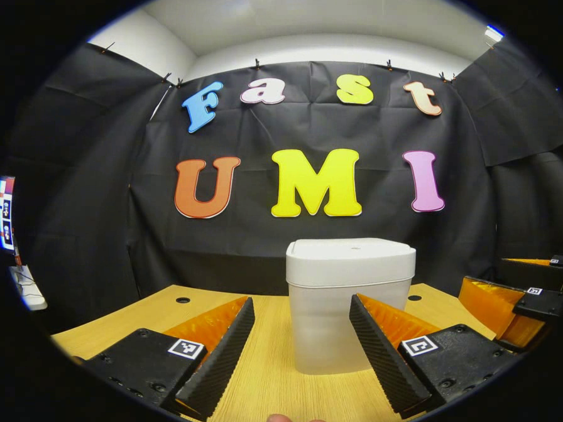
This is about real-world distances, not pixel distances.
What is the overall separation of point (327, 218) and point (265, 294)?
1.251ft

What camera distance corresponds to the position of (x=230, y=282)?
67.0cm

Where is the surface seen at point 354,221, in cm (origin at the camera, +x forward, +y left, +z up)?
(68.7, -26.3, -4.5)

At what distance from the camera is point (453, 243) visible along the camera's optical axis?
0.588 m

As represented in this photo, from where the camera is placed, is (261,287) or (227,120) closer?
(261,287)

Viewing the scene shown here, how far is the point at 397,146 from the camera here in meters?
0.691

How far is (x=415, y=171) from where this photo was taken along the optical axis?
2.130 feet

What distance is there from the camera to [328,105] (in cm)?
75.3

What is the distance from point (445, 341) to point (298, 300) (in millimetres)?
199

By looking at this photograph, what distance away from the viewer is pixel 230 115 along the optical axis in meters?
0.812

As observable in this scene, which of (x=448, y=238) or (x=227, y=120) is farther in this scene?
(x=227, y=120)

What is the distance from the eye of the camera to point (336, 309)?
0.719ft

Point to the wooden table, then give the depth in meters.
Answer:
(156,311), 0.440 meters

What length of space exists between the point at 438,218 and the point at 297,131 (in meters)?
0.705

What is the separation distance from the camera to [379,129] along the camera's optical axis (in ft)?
2.362

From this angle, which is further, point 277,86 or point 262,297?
point 277,86

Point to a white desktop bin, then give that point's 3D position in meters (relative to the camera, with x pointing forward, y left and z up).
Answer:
(345,324), at (0.219, -0.081, -0.173)

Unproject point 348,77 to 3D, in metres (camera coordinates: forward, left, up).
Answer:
(0.762, -0.312, 0.777)

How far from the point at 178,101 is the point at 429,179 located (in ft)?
4.357
